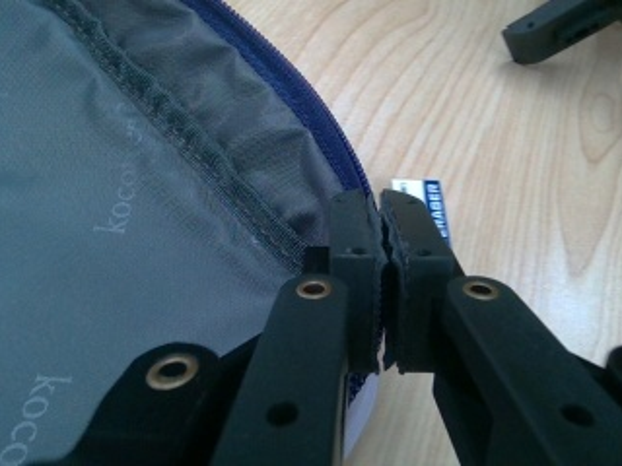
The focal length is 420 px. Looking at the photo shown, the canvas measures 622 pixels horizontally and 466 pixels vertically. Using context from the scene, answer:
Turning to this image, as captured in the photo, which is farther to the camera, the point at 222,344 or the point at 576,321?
the point at 576,321

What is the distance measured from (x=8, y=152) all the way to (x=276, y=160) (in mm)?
85

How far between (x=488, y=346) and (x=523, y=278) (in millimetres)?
98

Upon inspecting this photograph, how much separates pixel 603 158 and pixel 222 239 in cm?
16.2

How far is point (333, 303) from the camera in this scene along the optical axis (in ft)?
0.234

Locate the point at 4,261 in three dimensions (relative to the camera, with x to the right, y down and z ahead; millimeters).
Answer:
(-84, 8, 123)

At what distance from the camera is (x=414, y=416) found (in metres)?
0.122

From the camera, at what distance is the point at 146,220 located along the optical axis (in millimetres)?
135

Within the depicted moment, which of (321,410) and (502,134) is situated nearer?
(321,410)

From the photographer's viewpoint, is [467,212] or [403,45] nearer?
[467,212]

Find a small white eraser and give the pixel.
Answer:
(424, 200)

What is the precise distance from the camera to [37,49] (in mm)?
166

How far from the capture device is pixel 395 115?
0.170m

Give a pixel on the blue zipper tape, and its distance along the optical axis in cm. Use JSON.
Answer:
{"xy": [323, 127], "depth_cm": 13.2}

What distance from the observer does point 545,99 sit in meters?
0.183

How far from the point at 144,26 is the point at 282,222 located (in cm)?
9.9

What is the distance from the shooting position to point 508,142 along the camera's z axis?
17.1 centimetres

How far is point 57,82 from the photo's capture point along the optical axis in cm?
16.0

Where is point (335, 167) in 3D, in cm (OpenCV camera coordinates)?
(0.8, -2.0, 13.1)
